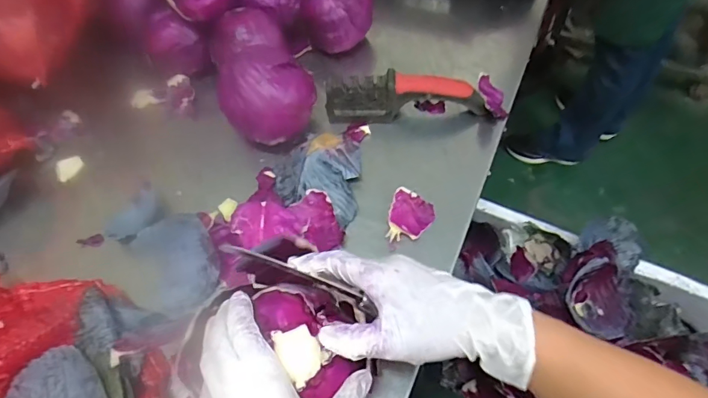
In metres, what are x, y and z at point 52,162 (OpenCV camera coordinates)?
(-0.404, -0.050, 0.599)

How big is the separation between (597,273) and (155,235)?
654mm

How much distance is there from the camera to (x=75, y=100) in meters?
0.640

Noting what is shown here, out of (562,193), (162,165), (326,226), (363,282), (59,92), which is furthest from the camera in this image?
(562,193)

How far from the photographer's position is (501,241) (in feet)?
2.728

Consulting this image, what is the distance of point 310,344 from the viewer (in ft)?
1.066

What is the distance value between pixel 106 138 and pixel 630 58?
1294 mm

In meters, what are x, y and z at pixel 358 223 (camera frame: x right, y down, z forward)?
(0.005, 0.029, 0.521)

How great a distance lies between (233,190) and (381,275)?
0.944 feet

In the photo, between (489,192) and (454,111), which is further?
(489,192)

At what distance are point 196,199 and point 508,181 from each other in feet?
4.563

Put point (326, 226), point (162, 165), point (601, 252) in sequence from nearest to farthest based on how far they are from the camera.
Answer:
point (326, 226), point (162, 165), point (601, 252)

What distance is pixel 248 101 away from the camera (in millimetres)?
518

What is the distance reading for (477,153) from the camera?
1.915ft

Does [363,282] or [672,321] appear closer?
[363,282]

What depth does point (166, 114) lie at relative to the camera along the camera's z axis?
62.9cm

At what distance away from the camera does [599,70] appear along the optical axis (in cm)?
131.3

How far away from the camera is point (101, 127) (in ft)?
2.051

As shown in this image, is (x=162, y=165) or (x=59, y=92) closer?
(x=162, y=165)

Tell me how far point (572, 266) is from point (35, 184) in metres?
0.807

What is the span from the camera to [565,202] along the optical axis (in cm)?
162.3

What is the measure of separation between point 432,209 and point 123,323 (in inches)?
13.91

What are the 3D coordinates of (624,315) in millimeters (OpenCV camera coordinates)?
(423, 182, 699)
